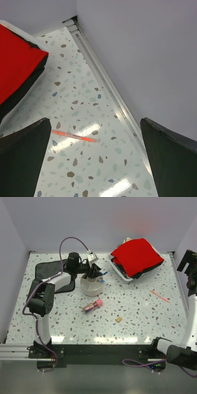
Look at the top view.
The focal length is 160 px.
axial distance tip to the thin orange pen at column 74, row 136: 0.145 metres.
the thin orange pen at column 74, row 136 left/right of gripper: Left.
